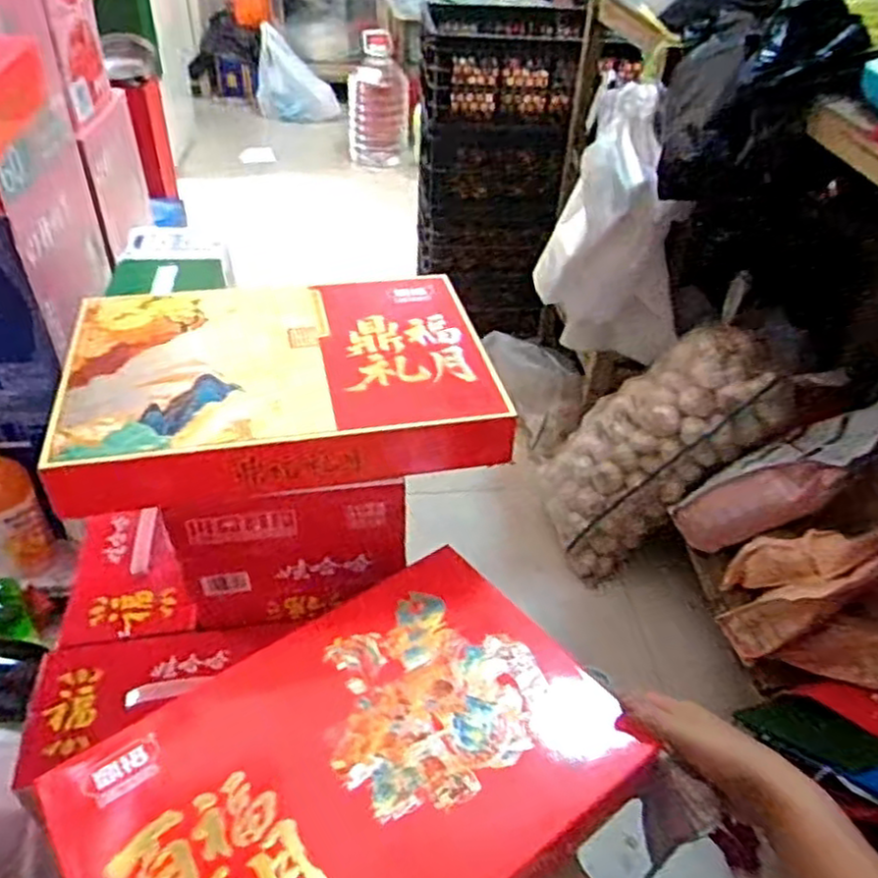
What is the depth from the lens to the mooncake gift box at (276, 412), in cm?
67.5
